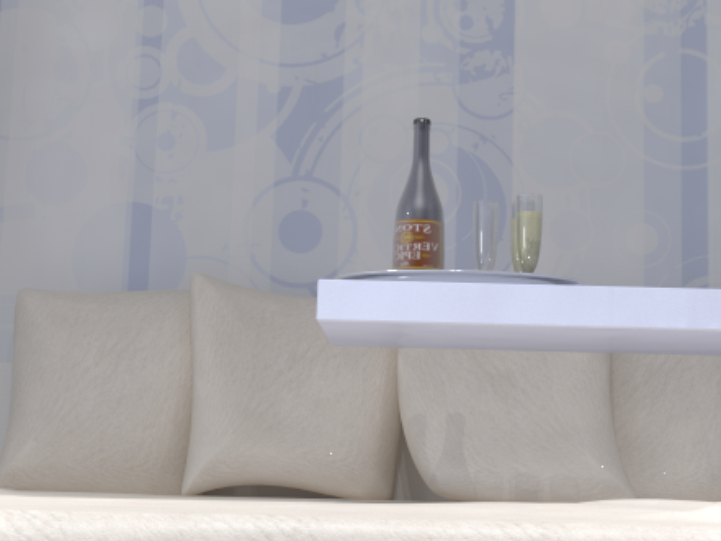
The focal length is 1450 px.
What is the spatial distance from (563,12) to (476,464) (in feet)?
4.31

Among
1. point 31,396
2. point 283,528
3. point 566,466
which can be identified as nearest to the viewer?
point 283,528

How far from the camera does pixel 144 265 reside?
374 centimetres

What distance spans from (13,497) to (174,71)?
2065 mm

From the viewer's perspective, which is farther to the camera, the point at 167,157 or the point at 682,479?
the point at 167,157

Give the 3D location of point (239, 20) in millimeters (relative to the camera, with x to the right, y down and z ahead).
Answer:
(-318, -659, 3829)

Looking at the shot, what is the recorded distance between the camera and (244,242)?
3.74 metres

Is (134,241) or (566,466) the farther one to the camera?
(134,241)

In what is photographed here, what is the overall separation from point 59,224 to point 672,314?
77.9 inches

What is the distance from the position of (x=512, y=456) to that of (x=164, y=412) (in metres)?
0.80

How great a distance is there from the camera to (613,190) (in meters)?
3.72

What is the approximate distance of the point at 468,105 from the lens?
377 cm

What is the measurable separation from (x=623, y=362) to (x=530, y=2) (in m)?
1.03

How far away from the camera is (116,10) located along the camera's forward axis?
385 cm

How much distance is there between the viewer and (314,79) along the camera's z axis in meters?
3.80

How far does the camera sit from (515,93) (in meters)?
3.77

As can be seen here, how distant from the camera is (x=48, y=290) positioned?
3547 mm

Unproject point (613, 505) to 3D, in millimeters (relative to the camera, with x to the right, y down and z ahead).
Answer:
(354, 329, 2015)

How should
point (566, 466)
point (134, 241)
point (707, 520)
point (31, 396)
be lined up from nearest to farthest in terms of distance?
point (707, 520) → point (566, 466) → point (31, 396) → point (134, 241)

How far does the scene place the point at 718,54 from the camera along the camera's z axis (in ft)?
12.4

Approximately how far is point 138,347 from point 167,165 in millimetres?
603

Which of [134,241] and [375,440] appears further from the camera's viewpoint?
[134,241]

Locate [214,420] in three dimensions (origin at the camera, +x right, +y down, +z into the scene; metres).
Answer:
(-0.32, 0.33, 3.24)
